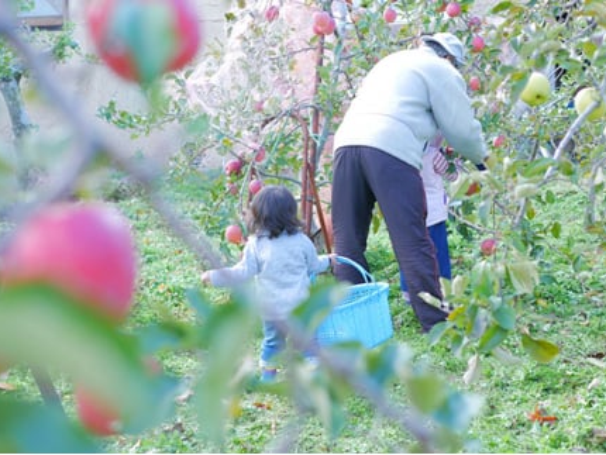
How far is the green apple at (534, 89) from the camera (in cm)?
232.2
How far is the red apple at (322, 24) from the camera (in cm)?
403.5
